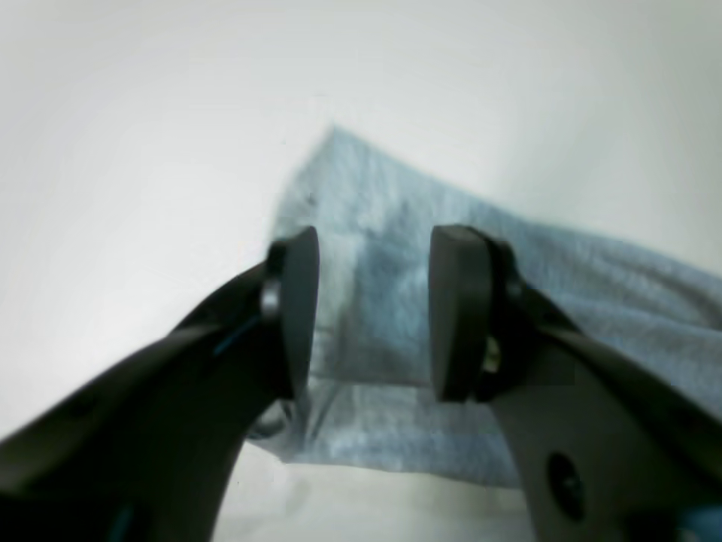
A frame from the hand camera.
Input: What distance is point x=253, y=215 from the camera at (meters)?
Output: Looks like 0.230 meters.
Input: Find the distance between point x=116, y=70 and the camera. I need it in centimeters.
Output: About 22.8 centimeters from the camera.
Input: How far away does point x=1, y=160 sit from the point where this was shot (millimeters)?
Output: That's 219 millimeters.
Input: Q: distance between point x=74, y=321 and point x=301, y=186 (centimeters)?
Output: Straight line: 13.4 centimeters.
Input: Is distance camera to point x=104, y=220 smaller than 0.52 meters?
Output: Yes.
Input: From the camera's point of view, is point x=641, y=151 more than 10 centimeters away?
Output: Yes.
